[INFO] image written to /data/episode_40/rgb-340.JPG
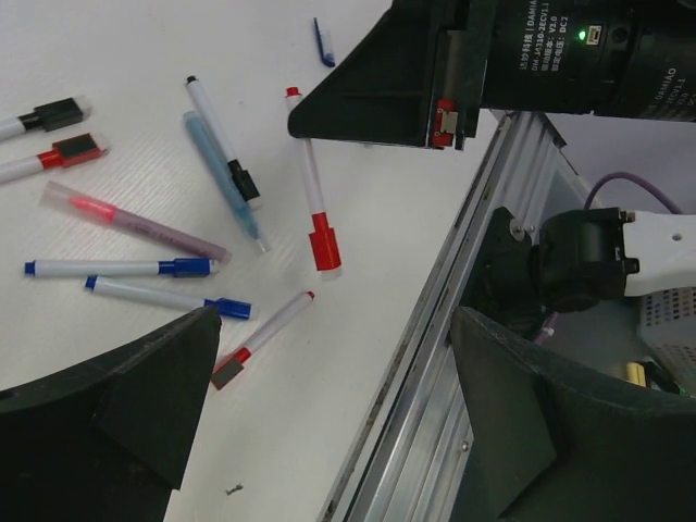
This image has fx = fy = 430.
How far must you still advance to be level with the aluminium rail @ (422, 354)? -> 109 mm
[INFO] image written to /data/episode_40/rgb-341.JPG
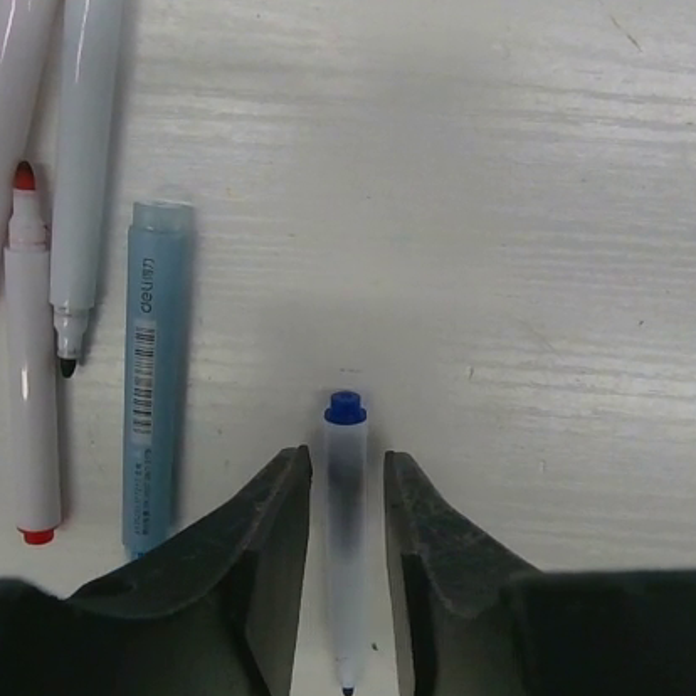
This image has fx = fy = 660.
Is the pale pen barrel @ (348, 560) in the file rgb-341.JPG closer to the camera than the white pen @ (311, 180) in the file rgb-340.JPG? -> Yes
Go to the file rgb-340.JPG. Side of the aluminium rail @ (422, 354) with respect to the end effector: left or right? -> Right
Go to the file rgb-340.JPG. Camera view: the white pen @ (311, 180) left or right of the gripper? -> Left
